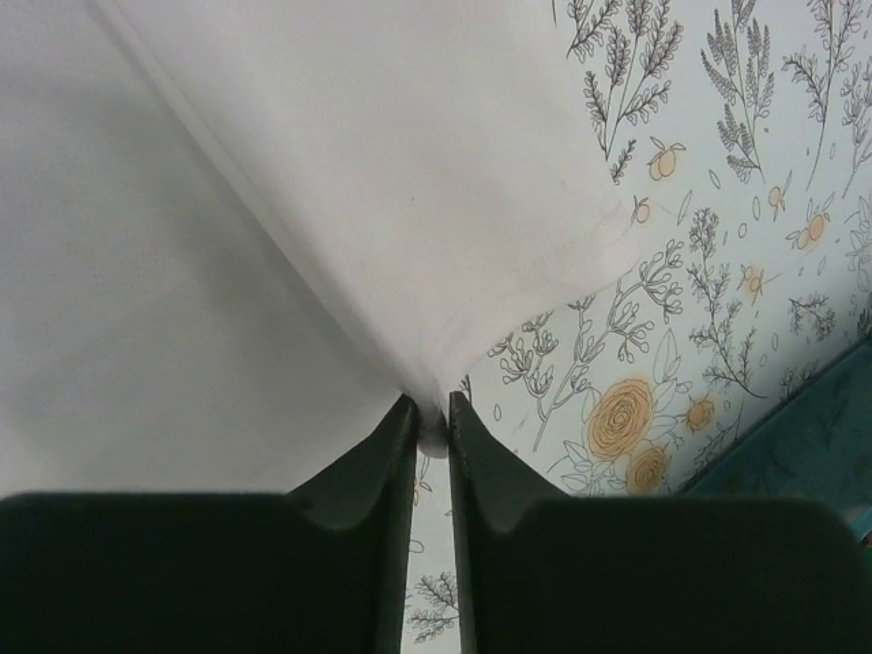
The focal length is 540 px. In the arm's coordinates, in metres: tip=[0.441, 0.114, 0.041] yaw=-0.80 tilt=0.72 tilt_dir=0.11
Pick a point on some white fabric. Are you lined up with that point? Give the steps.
White fabric: at (403, 139)
Spot straight below the gripper: (426, 398)
Offset right in the picture ≈ 0.005 m, after correcting for the viewing angle (in raw pixels, the point is left of the landing spot)
Offset up in the picture ≈ 0.069 m
Picture right, in the arm's axes = (cos(yaw), sin(yaw)) = (cos(-0.80), sin(-0.80)) = (0.697, -0.717)
Picture up, in the arm's axes = (-sin(yaw), cos(yaw)) = (0.717, 0.697)
Move = offset right × picture right + offset up × picture up = 0.005 × (0.697, -0.717) + 0.069 × (0.717, 0.697) = (0.053, 0.045) m
Goal = tip + move = (0.441, 0.114) + (0.053, 0.045) = (0.494, 0.159) m
Distance to move = √(0.053² + 0.045²) = 0.070 m
Lined up (within 0.02 m)? 0.070 ≥ 0.02, so no
